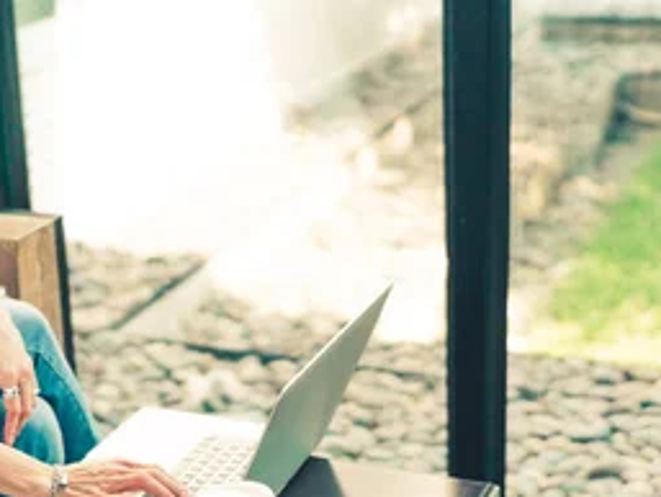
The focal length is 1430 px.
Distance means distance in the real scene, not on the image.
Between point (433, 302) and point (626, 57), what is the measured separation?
479mm

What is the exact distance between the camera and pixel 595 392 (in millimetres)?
2180

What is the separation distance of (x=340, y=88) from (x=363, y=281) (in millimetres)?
317

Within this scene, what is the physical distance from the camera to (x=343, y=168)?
2.20m

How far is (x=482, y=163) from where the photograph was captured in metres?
2.01

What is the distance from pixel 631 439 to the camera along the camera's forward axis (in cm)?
222

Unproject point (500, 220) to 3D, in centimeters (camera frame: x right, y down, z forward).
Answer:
(24, -4, 205)

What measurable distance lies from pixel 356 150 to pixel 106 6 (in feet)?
1.62

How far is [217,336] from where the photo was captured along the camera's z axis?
97.2 inches

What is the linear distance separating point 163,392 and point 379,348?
44 cm

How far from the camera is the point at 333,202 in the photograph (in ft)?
7.32

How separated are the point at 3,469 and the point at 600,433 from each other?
0.99m

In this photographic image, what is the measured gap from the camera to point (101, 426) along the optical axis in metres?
2.61

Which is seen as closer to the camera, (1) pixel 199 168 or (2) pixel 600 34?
(2) pixel 600 34

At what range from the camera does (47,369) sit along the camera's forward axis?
76.4 inches

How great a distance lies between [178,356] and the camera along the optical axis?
253cm

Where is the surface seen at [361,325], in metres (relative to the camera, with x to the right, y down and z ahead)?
(0.03, 0.09, 1.61)

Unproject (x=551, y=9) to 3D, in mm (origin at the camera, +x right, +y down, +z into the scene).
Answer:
(297, -323, 1963)

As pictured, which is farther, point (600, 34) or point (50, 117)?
point (50, 117)

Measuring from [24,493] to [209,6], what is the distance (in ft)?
2.97
